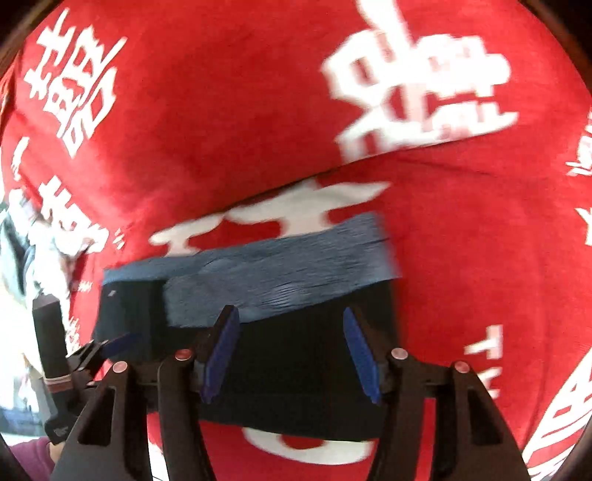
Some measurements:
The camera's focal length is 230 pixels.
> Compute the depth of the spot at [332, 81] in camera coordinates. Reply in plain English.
Looks like 13.2 cm.
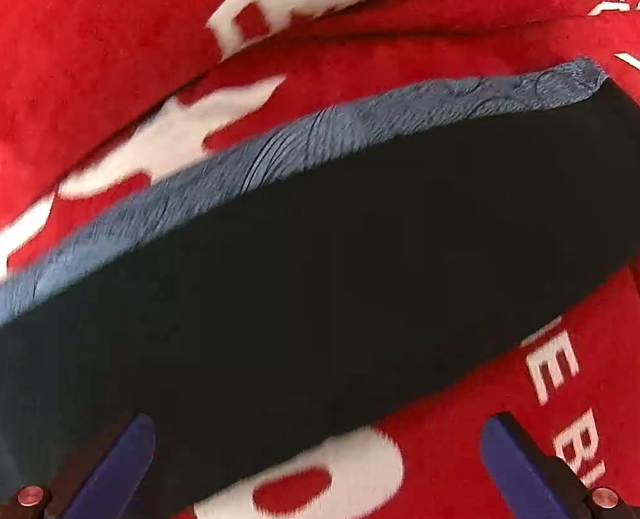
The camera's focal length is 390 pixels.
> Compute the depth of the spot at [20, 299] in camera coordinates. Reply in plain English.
Looks like 20.3 cm.
